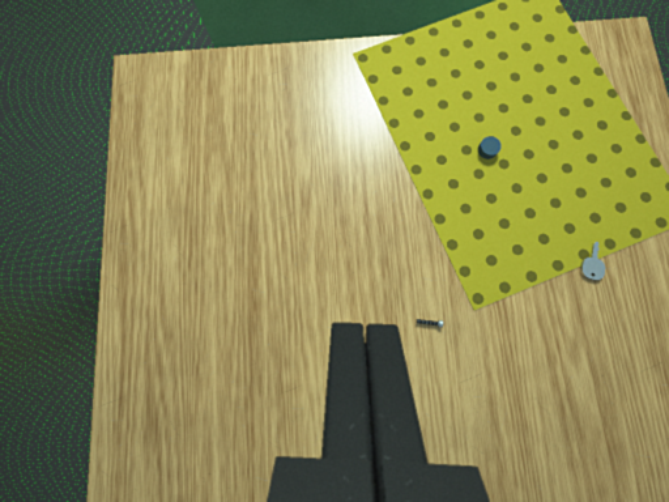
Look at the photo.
1. More than 0.25 m between the camera and the key @ (593, 266)?
Yes.
2. Which of these two is further from the camera: the cap @ (489, 148), the surface at (60, 370)?
Checking the cap @ (489, 148) against the surface at (60, 370), the farther from the camera turns out to be the surface at (60, 370).
3. Does the camera see the bolt @ (430, 323) from a shorter distance than the surface at (252, 59)?
Yes.
